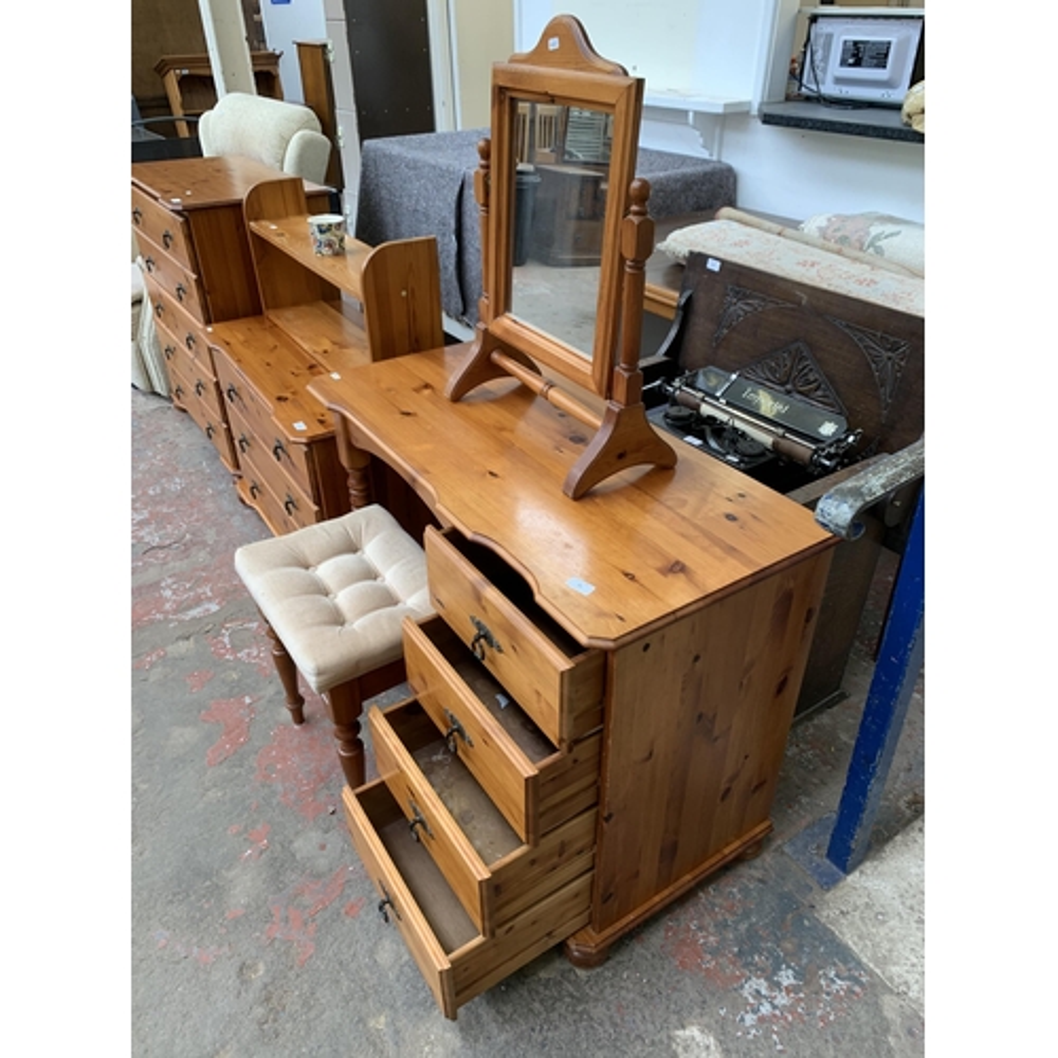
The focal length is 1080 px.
Prompt: depth from camera for the button tufted cushion @ (339, 593)
Measure in cm. No need to be exact. Return JSON.
Response: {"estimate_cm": 219}

Prompt: Could you tell me the width of the button tufted cushion @ (339, 593), in cm? No need to be exact. Return JSON.
Response: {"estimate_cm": 35}

Prompt: What's the range from the camera to the mirror glass @ (559, 219), in cm? No need to be exact. Return JSON.
Response: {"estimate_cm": 184}

Prompt: What is the direct line distance between the mirror glass @ (559, 219) and the button tufted cushion @ (339, 593), in cm? No need to be exact. Return JSON.
Response: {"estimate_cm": 87}

